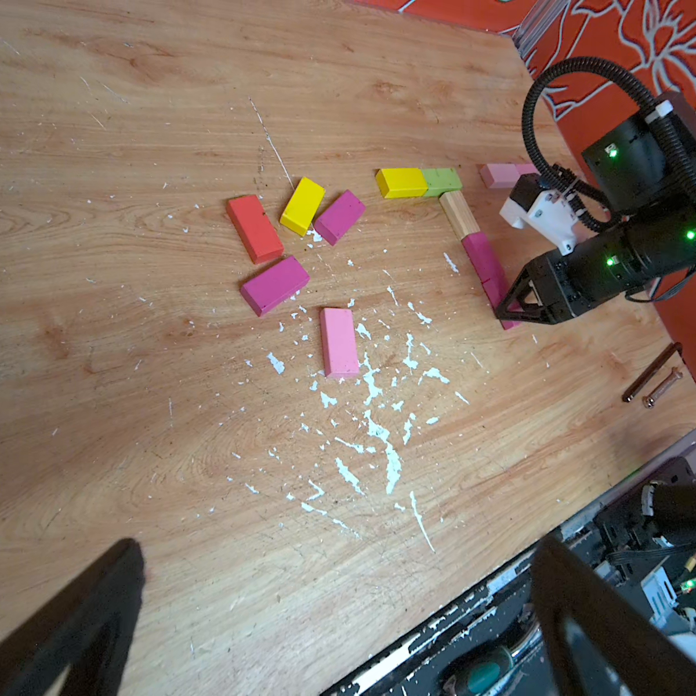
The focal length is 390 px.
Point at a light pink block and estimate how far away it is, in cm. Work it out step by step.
Position in the image: (337, 320)
Endpoints: (336, 308), (342, 377)
Span in pixels = sqrt((342 - 336)**2 + (377 - 308)**2) = 69 px
Real span ~ 6.1 cm
Distance = focal length * real span / span in pixels = 390 * 6.1 / 69 = 34.5 cm
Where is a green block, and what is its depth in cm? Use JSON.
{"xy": [441, 180], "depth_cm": 49.4}
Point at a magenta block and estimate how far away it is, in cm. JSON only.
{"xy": [344, 211], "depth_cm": 41.2}
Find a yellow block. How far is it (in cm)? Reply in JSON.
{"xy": [305, 199], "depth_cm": 40.0}
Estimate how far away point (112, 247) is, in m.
0.323
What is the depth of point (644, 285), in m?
0.364
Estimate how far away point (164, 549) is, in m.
0.268
